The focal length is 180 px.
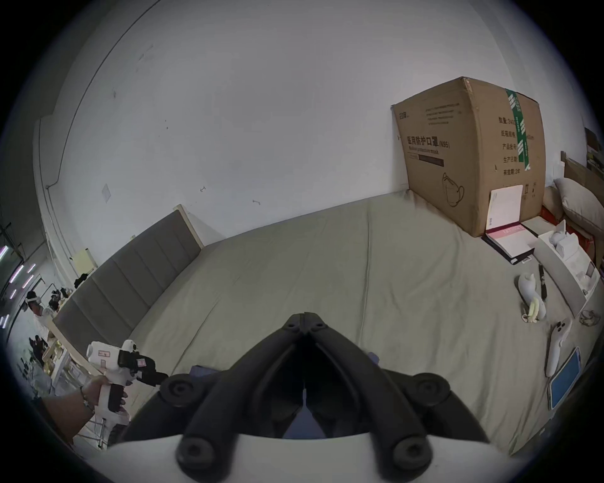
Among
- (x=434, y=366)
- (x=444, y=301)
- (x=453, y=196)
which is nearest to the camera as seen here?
(x=434, y=366)

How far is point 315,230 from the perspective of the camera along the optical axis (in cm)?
83.1

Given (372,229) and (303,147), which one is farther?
(303,147)

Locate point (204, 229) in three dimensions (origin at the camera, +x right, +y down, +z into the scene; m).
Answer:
(-0.740, -0.094, 1.225)

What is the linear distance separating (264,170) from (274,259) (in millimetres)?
565

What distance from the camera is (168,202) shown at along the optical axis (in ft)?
3.739

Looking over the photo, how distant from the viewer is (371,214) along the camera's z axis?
77.9 centimetres

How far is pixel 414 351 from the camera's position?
0.806 feet

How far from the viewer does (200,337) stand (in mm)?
446

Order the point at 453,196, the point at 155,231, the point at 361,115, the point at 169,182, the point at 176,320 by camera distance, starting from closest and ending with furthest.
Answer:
the point at 453,196 < the point at 176,320 < the point at 361,115 < the point at 155,231 < the point at 169,182

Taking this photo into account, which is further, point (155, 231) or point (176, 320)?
point (155, 231)

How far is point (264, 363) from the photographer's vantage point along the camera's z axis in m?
0.063

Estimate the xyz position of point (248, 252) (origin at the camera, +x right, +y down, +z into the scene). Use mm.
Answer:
(-267, 54, 869)

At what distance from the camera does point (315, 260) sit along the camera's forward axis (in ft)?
2.021

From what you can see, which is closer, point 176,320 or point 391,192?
point 176,320

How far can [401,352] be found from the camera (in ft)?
0.838

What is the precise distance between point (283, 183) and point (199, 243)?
31.75 inches

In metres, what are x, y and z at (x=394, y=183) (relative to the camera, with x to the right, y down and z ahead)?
(0.550, -0.344, 0.935)

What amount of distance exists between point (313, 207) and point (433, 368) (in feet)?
3.210

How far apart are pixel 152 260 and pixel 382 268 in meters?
1.161

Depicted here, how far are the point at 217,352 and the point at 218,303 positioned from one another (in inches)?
8.51

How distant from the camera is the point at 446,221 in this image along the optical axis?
0.533 metres

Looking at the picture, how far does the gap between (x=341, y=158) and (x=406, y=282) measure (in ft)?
2.505
